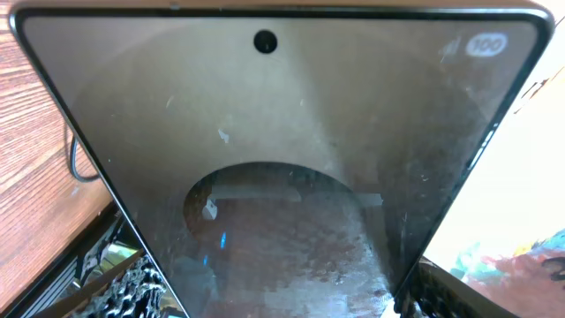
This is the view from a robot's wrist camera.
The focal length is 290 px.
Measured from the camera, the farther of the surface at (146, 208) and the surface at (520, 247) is the surface at (520, 247).
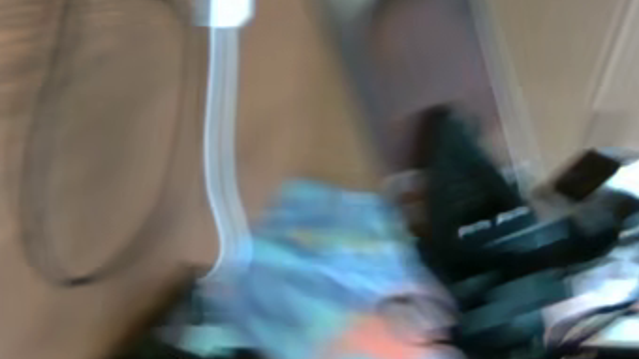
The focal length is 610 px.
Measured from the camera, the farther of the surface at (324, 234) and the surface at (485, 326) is the surface at (324, 234).
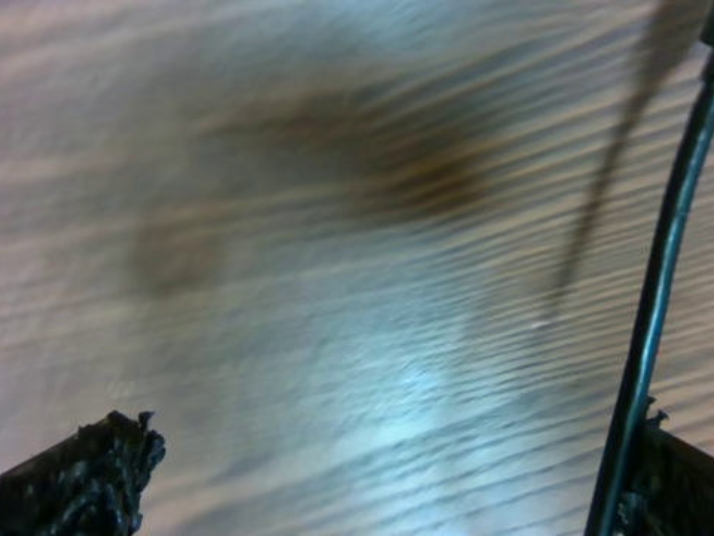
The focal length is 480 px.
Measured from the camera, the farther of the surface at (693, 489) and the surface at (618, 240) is the surface at (618, 240).
